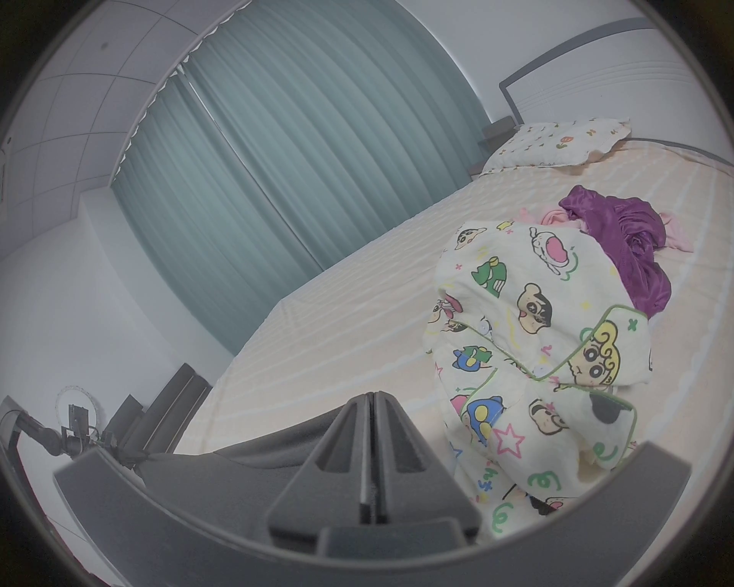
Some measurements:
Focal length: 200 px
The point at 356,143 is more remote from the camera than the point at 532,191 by 69.2 centimetres.
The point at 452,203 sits 80.5 centimetres from the camera.
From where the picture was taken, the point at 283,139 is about 110.1 centimetres away.
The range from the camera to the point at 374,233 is 142.1 centimetres.
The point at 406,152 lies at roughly 115.0 centimetres from the camera.
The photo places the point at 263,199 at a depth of 130.1 centimetres.
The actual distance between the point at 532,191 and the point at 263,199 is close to 158.8 centimetres.
